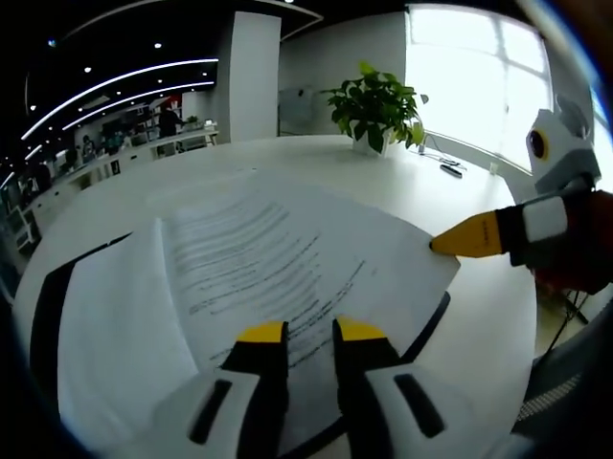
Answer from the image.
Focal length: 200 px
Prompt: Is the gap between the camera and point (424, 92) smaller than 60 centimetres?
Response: No

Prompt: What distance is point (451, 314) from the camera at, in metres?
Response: 0.135 metres.

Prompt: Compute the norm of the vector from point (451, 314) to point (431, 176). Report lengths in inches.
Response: The distance is about 20.8 inches.

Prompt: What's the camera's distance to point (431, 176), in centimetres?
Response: Maybe 53.1 centimetres.

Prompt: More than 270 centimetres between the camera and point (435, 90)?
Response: No

